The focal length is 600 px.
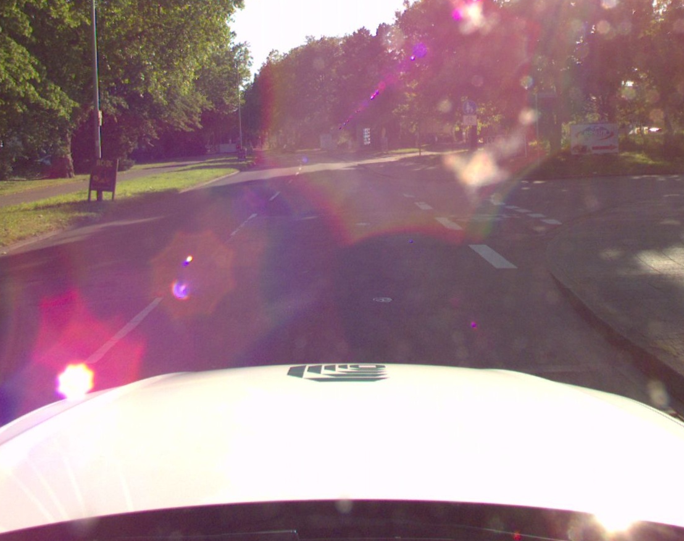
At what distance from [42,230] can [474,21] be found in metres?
22.6

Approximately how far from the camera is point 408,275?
6.88 m

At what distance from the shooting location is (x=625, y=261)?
715 cm

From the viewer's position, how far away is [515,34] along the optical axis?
27436 millimetres

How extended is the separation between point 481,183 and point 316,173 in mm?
11049

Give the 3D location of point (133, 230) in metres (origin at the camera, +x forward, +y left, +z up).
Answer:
(12.00, 4.19, 0.81)

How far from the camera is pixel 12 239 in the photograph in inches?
413

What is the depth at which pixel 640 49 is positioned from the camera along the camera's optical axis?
2813 cm

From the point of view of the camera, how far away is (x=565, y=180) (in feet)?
68.0

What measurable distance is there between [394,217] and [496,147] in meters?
14.3

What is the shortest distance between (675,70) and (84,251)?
2886 centimetres

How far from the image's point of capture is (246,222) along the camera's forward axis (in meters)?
12.1

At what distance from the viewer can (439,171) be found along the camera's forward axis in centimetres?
2595

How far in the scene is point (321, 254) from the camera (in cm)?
831

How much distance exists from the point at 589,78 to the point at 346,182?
448 inches

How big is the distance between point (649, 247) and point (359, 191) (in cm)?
1142

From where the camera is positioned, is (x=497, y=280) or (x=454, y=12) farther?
(x=454, y=12)

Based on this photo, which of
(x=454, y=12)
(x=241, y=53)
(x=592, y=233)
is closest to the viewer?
(x=592, y=233)

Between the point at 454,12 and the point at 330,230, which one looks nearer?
the point at 330,230

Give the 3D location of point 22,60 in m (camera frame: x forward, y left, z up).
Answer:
(16.26, 9.26, 5.89)

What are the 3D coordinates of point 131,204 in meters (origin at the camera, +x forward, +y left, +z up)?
(16.38, 5.81, 1.80)

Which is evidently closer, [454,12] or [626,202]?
[626,202]

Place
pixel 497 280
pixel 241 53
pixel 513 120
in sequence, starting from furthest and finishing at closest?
pixel 241 53 → pixel 513 120 → pixel 497 280
